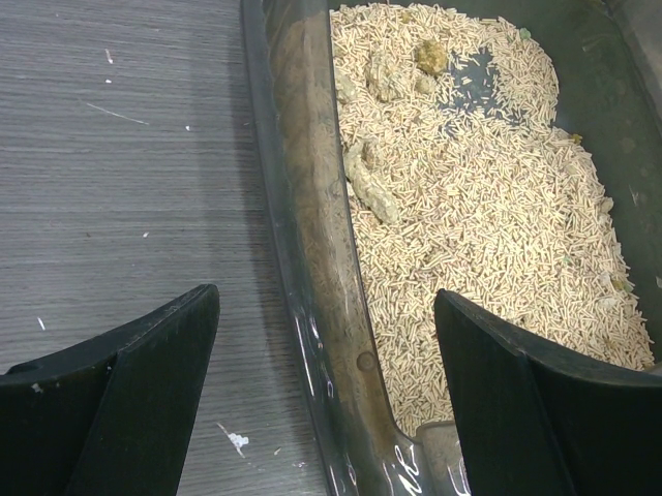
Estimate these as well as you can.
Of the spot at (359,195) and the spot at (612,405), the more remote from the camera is the spot at (359,195).
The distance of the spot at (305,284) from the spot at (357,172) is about 9.0 centimeters.
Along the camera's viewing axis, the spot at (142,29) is 25.8 centimeters out.
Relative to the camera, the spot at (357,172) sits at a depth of 23.6 centimeters.
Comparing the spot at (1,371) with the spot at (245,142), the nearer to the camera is the spot at (1,371).
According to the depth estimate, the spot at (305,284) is 17.5 centimeters from the camera.
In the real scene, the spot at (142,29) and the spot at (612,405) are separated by 30.7 centimeters, point to point.
